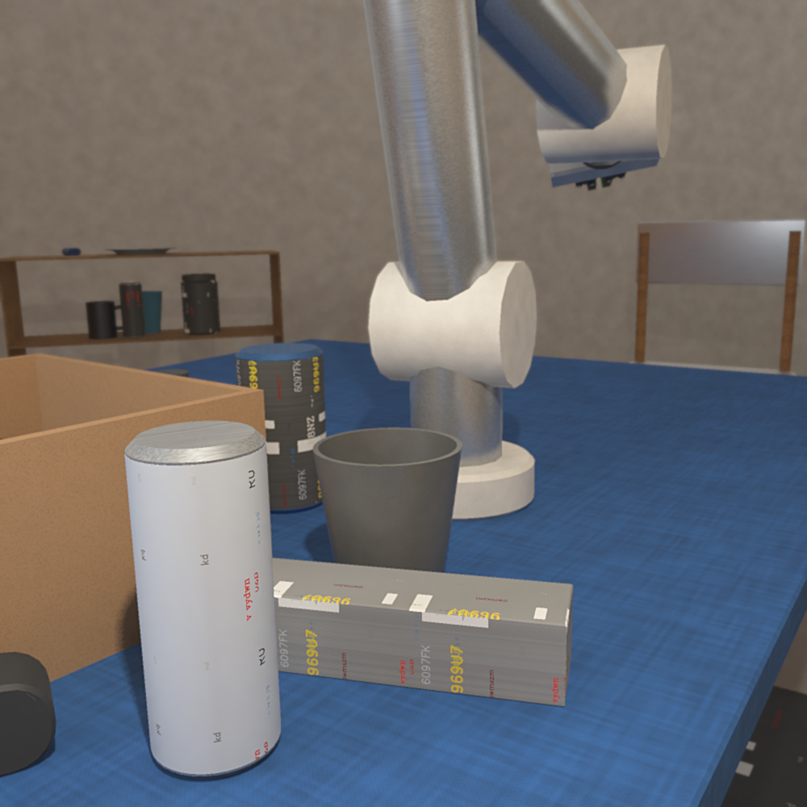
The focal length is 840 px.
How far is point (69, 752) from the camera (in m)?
0.350
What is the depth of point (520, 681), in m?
0.378
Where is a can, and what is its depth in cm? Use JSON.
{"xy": [289, 418], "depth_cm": 61.8}
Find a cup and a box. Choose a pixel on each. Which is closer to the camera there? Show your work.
Cup: pixel (389, 496), depth ≈ 43.9 cm
Box: pixel (424, 629), depth ≈ 38.5 cm
Comparison: 38.5 < 43.9
Closer to the camera: box
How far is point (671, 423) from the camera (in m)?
0.899
